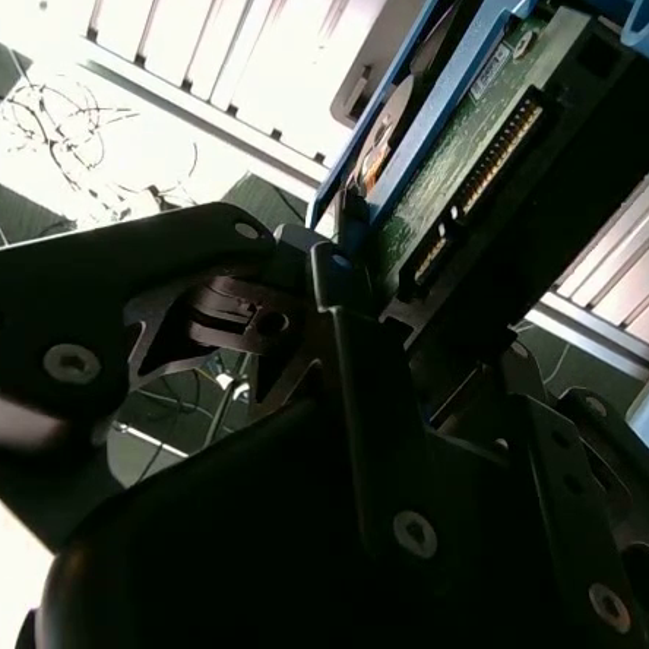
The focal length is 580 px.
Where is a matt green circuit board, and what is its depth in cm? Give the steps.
Position in the image: (513, 70)
Edge pixels: (383, 286), (564, 7)
Apparent size = √((564 − 383)² + (286 − 7)²) = 333 px
True size ≈ 6.6 cm
Distance from the camera = focal length × true size / apparent size = 580 × 6.6 / 333 = 11.5 cm
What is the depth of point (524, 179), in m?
0.105
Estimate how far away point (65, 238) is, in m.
0.088
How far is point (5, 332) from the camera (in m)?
0.070
